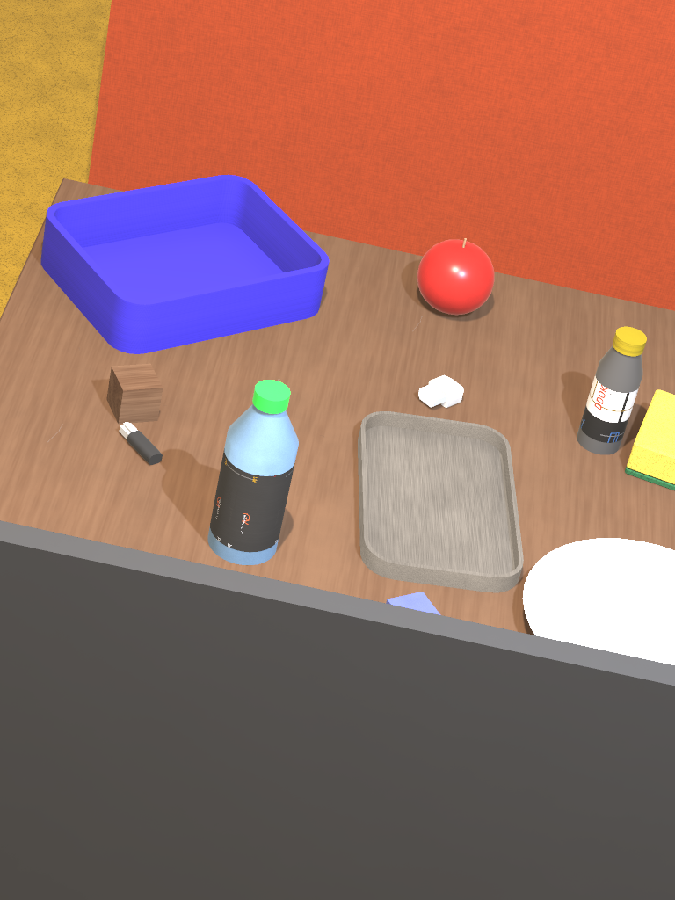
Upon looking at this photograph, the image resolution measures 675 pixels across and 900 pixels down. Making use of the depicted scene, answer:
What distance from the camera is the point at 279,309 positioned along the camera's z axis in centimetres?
217.8

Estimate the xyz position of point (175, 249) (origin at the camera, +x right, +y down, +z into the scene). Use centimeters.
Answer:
(-16.8, -20.8, 226.3)

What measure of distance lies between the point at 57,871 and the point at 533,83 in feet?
4.093

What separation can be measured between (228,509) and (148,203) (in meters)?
0.505

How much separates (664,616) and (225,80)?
94.4 cm

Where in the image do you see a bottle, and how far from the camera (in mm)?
[613, 393], 2069 mm

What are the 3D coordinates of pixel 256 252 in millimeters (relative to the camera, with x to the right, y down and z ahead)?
(-85, -206, 2285)

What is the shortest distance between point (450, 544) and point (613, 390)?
24.1cm

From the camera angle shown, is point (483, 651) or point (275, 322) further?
point (275, 322)

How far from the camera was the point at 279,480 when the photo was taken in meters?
1.837

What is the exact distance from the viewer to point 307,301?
219.4 cm

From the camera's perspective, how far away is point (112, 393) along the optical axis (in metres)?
2.022

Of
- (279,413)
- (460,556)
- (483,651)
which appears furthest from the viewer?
(460,556)

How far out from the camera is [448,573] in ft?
6.238

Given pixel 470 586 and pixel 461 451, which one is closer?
pixel 470 586

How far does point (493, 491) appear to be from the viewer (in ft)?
6.654

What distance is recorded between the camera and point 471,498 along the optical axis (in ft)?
6.605

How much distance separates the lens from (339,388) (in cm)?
212.2
